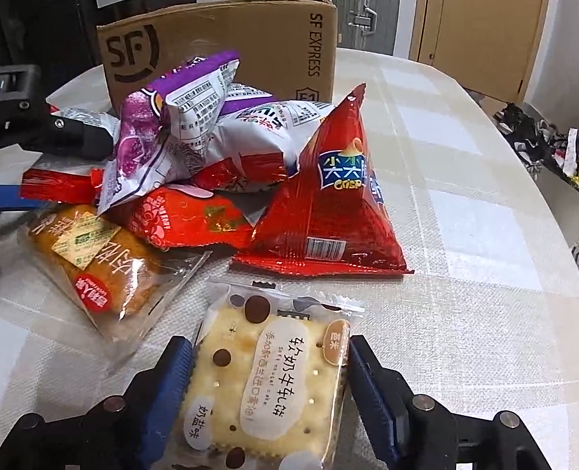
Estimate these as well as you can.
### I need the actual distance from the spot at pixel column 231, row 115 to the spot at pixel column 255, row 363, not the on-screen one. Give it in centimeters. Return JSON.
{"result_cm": 12.8}

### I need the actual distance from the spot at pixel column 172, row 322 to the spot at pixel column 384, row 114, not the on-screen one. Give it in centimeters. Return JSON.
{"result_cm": 27.4}

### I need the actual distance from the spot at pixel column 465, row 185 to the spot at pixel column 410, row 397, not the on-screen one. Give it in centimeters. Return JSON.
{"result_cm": 20.1}

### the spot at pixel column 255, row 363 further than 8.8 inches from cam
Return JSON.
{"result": false}

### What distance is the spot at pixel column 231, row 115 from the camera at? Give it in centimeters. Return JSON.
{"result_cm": 16.2}

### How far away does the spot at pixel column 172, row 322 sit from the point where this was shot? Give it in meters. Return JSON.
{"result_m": 0.139}

